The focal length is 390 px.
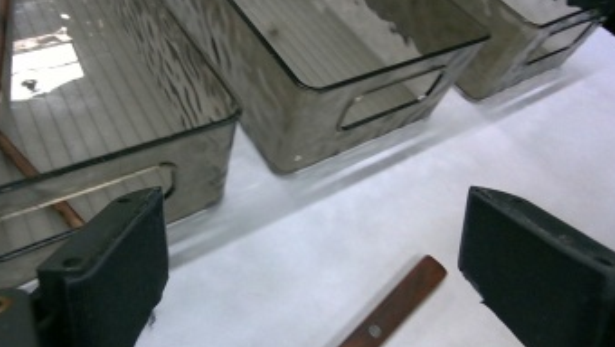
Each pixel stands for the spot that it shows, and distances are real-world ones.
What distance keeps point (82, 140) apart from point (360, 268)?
182 millimetres

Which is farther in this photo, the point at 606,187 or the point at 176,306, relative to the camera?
the point at 606,187

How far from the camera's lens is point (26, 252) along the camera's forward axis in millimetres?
156

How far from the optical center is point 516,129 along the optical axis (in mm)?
337

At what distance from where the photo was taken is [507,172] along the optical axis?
0.998 ft

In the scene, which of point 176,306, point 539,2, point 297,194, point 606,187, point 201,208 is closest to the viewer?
point 176,306

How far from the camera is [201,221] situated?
22.0 cm

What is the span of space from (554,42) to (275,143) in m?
0.271

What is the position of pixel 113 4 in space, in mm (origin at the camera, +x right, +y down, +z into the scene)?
(-151, -131, 296)

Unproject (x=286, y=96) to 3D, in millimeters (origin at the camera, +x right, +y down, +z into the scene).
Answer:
(-11, -40, 204)

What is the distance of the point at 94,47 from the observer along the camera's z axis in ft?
0.892

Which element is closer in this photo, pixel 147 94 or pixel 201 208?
pixel 201 208

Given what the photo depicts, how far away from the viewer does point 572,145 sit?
1.124 feet

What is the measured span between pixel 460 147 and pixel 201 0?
0.701 feet

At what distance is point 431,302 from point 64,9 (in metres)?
0.328

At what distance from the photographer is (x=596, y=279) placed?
0.214 feet

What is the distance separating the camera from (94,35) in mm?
279

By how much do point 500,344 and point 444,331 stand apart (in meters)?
0.033

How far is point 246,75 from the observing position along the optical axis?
0.762 ft

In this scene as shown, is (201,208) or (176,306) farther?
(201,208)

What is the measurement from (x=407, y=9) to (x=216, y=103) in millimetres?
188

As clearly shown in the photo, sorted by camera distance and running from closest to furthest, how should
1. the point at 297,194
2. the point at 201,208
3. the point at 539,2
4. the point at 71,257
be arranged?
the point at 71,257 < the point at 201,208 < the point at 297,194 < the point at 539,2

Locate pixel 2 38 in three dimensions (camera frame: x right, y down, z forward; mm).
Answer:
(-200, -89, 246)
